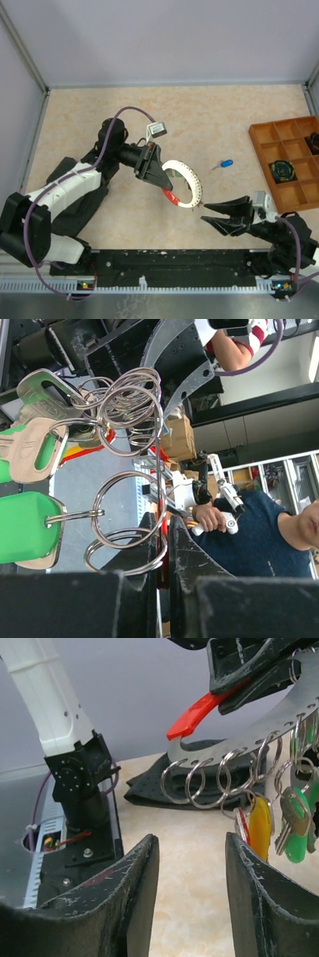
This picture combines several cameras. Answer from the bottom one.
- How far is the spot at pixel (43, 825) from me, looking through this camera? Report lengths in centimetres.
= 59.0
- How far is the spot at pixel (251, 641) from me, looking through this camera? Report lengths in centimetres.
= 23.3
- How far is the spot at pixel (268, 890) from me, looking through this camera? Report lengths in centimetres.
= 8.2
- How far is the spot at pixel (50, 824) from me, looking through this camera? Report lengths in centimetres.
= 58.9
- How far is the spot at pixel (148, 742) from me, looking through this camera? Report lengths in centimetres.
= 82.4
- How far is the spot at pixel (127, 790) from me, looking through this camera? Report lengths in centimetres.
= 61.3
